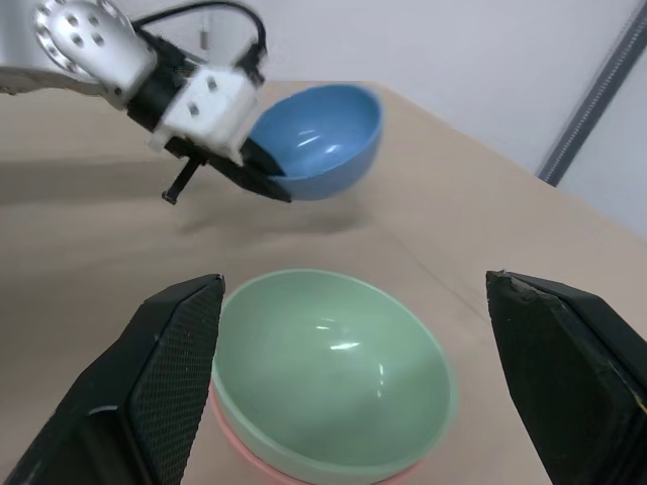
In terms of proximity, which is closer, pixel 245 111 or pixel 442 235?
pixel 245 111

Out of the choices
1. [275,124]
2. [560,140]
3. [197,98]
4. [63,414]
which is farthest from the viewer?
[560,140]

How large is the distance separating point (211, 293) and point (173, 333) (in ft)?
0.075

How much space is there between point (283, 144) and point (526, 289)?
1.064 ft

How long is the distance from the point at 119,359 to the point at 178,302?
0.016 meters

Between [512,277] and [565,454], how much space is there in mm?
36

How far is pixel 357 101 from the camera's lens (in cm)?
36.5

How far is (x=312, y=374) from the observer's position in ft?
0.876

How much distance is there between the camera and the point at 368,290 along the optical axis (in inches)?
11.08

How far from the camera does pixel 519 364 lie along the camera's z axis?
0.084 meters

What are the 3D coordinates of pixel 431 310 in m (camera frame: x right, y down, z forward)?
(0.099, 0.060, 0.350)

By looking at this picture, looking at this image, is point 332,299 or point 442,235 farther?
point 442,235

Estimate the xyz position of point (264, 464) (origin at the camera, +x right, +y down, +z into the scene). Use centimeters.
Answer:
(-2.4, 9.9, 17.6)

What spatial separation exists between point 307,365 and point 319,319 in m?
0.032

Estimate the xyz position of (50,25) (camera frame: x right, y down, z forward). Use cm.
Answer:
(-15.9, -12.9, 23.4)

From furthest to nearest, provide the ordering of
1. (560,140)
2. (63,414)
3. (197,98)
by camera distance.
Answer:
(560,140), (197,98), (63,414)

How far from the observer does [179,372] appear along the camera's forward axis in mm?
71

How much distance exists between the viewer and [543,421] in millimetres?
75

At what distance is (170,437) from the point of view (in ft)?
0.221

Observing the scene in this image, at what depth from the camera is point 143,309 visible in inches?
2.97

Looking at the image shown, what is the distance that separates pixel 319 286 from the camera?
0.280 meters

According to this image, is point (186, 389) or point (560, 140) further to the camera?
point (560, 140)

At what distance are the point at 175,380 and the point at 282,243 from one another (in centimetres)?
30.7
